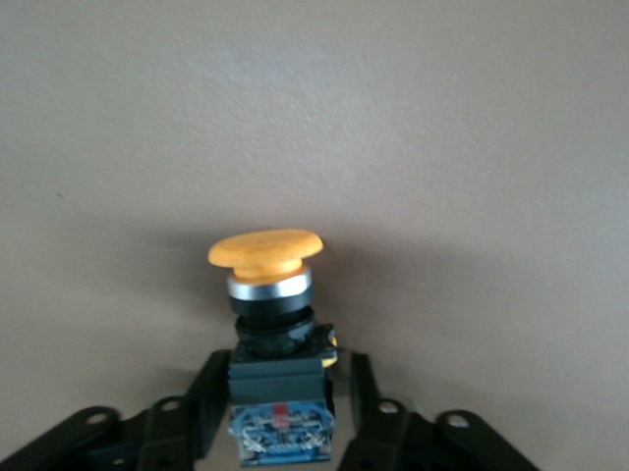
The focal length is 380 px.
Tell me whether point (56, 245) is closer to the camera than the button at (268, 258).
No
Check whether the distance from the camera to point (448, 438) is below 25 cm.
Yes
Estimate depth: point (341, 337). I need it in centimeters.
15.5
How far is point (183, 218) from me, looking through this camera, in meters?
0.149
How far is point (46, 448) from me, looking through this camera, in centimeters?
9.7
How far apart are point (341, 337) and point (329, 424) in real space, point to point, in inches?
1.4
